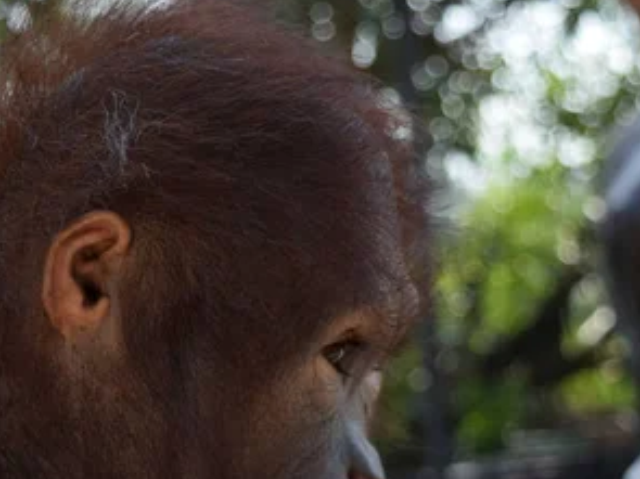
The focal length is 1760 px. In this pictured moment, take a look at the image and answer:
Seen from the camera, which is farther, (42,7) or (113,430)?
(42,7)

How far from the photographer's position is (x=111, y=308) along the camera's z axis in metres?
1.67

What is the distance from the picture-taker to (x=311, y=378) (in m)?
1.71

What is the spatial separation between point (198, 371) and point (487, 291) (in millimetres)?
12107

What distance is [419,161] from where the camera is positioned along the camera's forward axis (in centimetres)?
211

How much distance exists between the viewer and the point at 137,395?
5.45 feet

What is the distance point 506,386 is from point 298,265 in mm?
11610

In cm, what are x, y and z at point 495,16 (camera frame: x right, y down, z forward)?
(95, -121, 966)

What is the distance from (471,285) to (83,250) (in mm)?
11587

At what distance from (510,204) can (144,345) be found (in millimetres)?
12142

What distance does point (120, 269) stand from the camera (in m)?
1.67

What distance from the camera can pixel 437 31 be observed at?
980 centimetres

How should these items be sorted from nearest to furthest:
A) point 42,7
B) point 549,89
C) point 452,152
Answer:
point 42,7, point 452,152, point 549,89

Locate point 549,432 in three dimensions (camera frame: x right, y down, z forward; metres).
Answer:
(1.74, 1.46, 13.31)

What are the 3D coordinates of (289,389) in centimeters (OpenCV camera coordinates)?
(-3, 14, 170)

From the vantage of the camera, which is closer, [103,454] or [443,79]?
[103,454]

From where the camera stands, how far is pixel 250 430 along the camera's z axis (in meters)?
1.69

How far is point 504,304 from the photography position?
13843mm

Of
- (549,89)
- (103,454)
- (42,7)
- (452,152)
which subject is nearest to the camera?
(103,454)

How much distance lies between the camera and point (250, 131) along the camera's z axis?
1.73 m

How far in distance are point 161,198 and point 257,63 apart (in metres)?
0.19

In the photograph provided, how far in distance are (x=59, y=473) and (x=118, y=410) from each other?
3.2 inches
